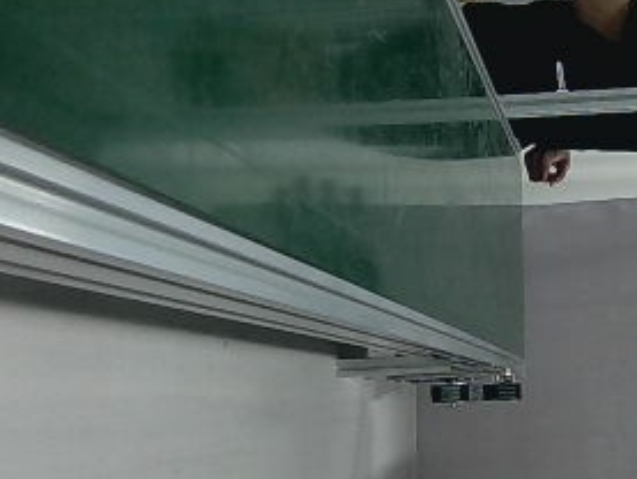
Distance of pixel (116, 302) from the lens in millimetres? Tell me briefly.
Answer:
725 millimetres from the camera.
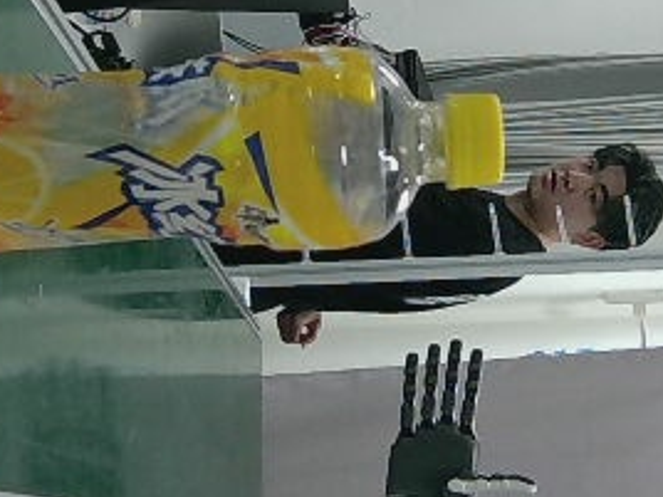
Distance of pixel (179, 441) from the lens in millimetres? Tell me briefly.
Answer:
999 millimetres from the camera.
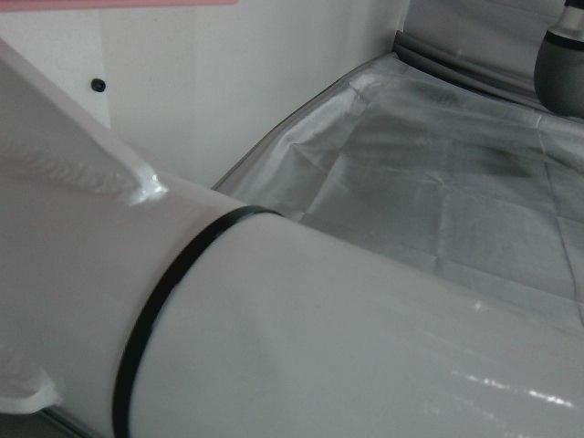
Distance of pixel (451, 243) from the lens in millimetres? Tell me briefly.
Answer:
569 millimetres from the camera.
